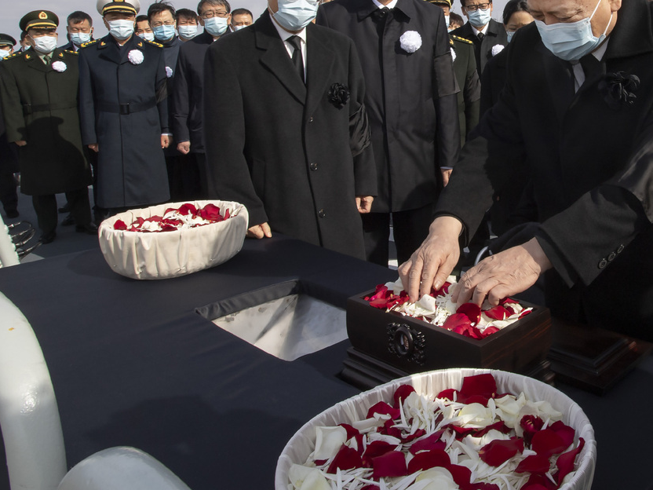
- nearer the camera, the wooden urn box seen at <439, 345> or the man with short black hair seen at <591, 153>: wooden urn box
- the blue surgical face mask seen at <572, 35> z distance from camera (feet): 5
